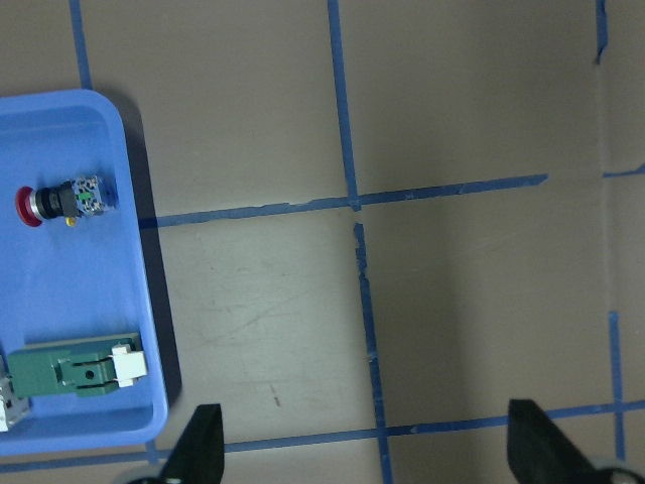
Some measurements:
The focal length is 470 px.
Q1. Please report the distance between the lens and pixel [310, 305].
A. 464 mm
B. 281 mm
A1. A

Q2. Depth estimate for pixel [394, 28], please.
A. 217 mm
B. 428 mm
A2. B

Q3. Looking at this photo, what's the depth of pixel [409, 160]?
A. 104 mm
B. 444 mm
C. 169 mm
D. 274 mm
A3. B

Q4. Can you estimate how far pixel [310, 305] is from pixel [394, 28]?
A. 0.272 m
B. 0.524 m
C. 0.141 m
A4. A

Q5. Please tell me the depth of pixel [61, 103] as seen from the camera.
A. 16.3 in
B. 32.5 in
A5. A

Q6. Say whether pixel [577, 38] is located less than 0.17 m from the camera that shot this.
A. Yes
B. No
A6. B

